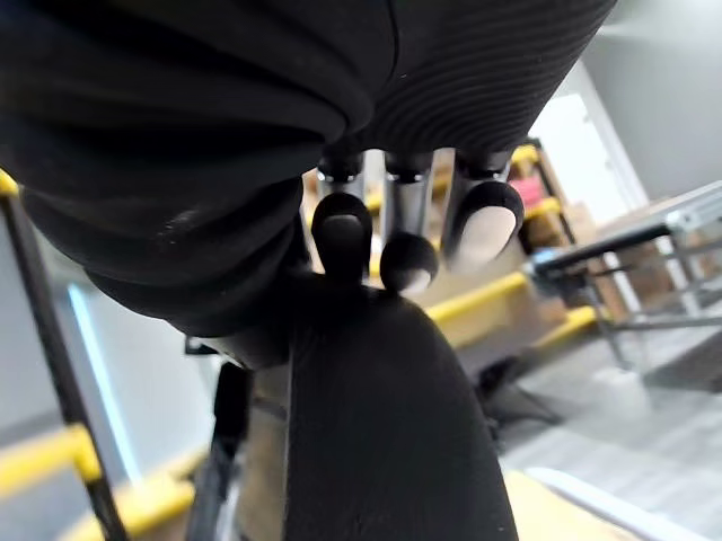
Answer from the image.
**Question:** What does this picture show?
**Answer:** A close-up of black robot or gripper parts in front of a blurry room with yellow-edged shelving and a grey floor.

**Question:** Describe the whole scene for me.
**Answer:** Dark, folded and ribbed black shapes fill the top and middle of the view, with a few shiny metallic rods ending in black tips. Behind them is a blurry, tilted indoor space with yellow and black shelving, brown boxes and a grey floor. A table-like frame stands off to the right.

**Question:** What distance is the point at pixel (384, 440) from the camera at? Round it.
**Answer:** 8 centimeters.

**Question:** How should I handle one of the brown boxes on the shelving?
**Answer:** Support it from underneath, keep it level.

**Question:** Estimate how far from the lens the surface at (689, 446) is. Round it.
**Answer:** 102 centimeters.

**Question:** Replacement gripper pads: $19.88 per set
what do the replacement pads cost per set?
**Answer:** They cost $19.88 per set.

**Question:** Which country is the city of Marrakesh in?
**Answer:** Marrakesh is in Morocco.

